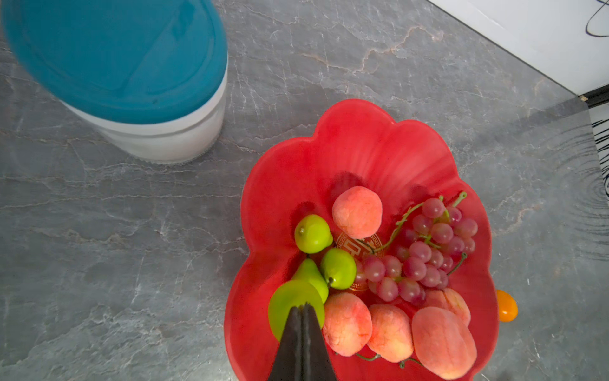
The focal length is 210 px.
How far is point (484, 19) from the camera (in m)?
0.386
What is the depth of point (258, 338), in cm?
13.4
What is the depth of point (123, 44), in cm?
9.4
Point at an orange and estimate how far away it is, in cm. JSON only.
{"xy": [508, 307], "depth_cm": 24.6}
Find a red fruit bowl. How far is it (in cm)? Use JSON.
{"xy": [362, 148], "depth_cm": 20.3}
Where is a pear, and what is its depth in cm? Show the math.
Position in the image: (307, 273)
Edges: (298, 267), (328, 289)
Span in the image = √((328 - 298)² + (289 - 267)²) = 37 px
Real span ≈ 2.8 cm
Depth = focal length × real span / span in the image = 210 × 2.8 / 37 = 15.9 cm
